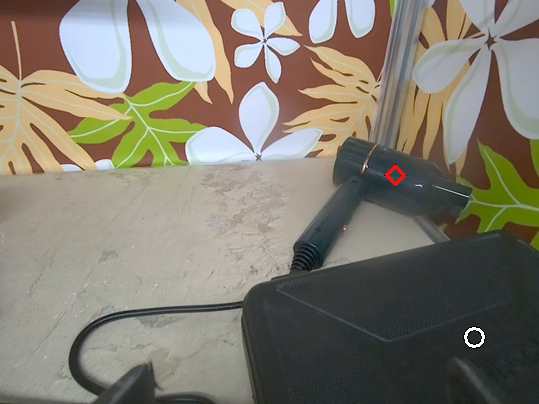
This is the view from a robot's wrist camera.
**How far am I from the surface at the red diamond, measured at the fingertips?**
291 millimeters.

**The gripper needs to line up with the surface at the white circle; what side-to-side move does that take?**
Right 98 millimeters.

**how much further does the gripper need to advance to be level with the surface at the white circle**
59 millimeters.

